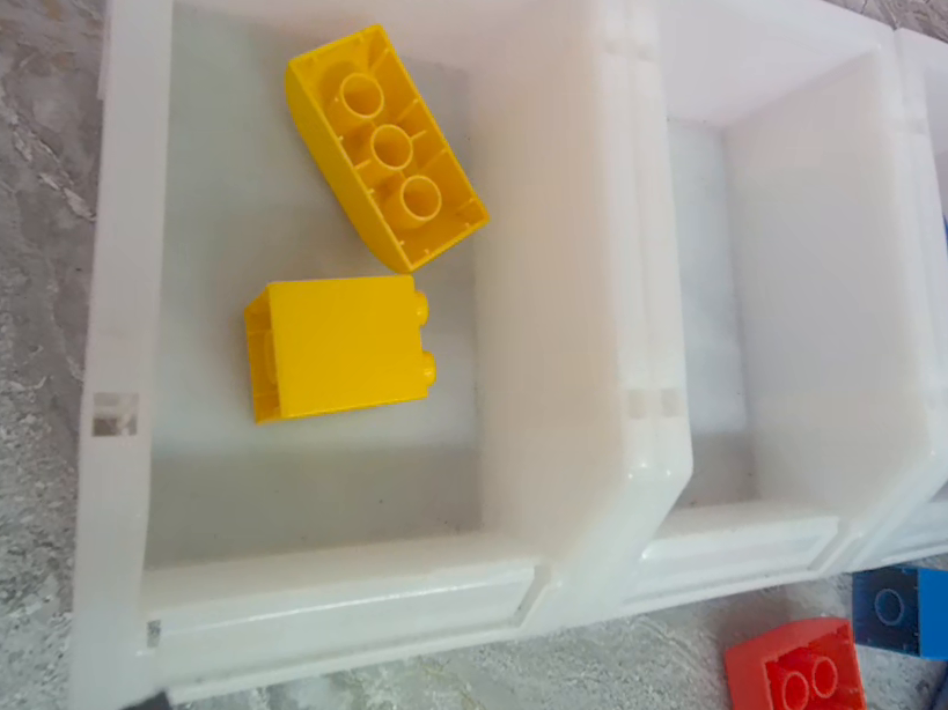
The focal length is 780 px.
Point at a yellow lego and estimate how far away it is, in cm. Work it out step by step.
Pixel: (365, 121)
Opposite edges: (327, 180), (434, 119)
Size in the image = √((434 - 327)² + (180 - 119)²) = 123 px
Actual size ≈ 3.6 cm
Depth = focal length · actual size / size in the image = 780 · 3.6 / 123 = 22.8 cm
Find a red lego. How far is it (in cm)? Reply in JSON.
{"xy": [796, 675], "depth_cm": 28.0}
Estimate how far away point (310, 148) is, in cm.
23.1
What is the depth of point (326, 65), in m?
0.225
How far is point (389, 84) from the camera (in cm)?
23.6
